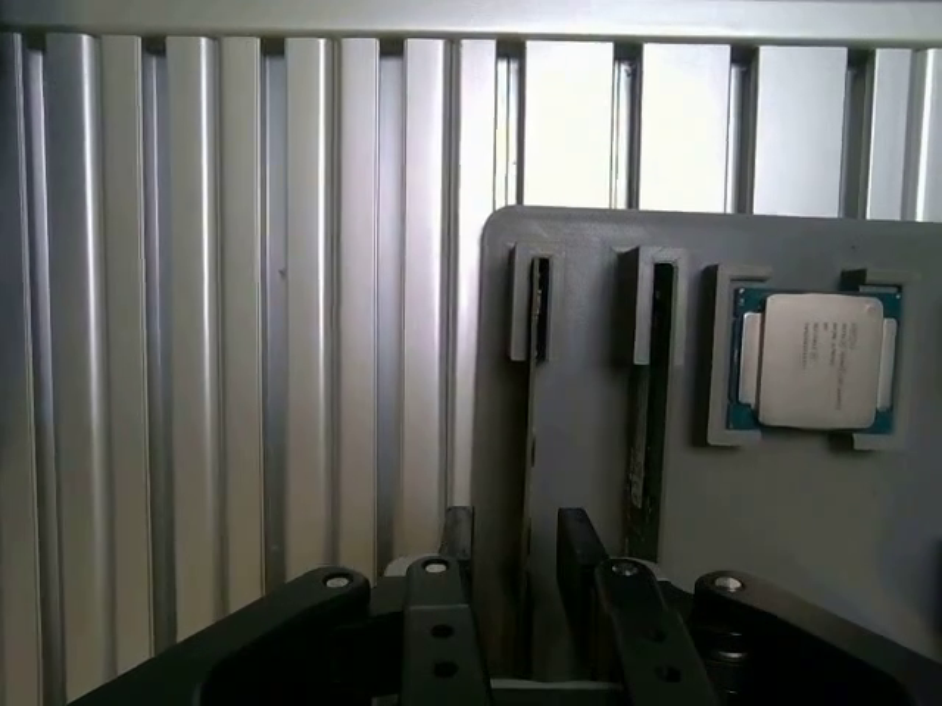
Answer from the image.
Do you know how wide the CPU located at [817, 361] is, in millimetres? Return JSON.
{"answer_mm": 51}
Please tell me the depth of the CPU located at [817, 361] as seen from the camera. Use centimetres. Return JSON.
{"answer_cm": 18.0}
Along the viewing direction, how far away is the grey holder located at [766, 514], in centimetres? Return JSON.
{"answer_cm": 19.7}
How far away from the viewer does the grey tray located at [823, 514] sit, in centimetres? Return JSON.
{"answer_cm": 19.7}
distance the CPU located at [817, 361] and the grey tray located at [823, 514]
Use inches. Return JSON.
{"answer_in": 2.2}
